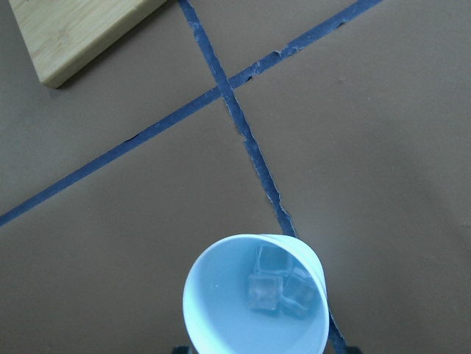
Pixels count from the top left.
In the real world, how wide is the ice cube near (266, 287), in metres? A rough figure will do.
0.02 m

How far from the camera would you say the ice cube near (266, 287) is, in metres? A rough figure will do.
0.24 m

